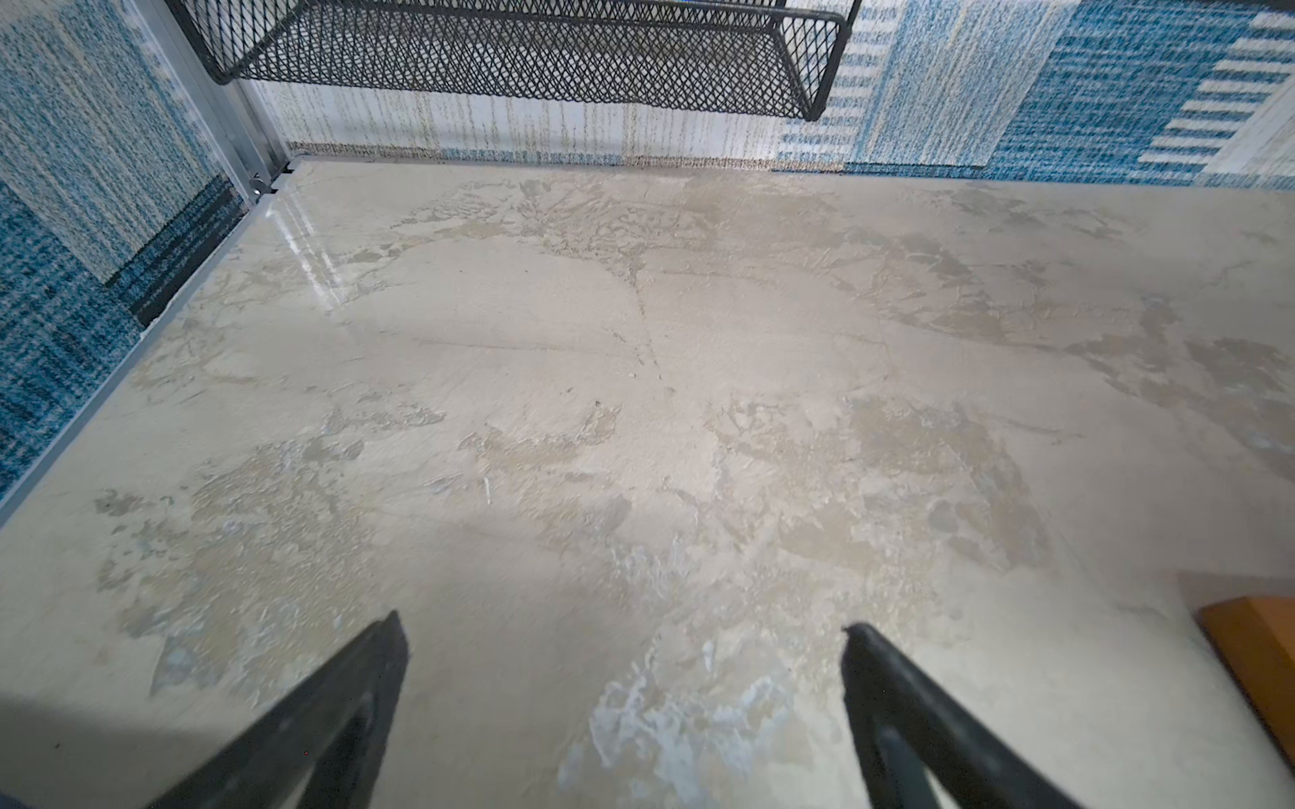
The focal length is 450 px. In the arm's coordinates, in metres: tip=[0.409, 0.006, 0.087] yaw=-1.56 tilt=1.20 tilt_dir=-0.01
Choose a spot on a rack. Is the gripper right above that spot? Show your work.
Rack: at (749, 57)
Spot straight below the gripper: (618, 715)
Gap right in the image ≈ 0.085 m
Gap up in the image ≈ 0.338 m
Image right, in the arm's axes = (cos(yaw), sin(yaw)) = (cos(-1.56), sin(-1.56)) = (0.011, -1.000)
Image up, in the arm's axes = (-sin(yaw), cos(yaw)) = (1.000, 0.011)
Move = gap right · image right + gap up · image up = 0.085 · (0.011, -1.000) + 0.338 · (1.000, 0.011) = (0.339, -0.081) m
Target = tip + move = (0.409, 0.006) + (0.339, -0.081) = (0.748, -0.075) m
Length of the move = √(0.339² + (-0.081)²) = 0.349 m
Lined up (within 0.02 m)? 0.349 ≥ 0.02, so no
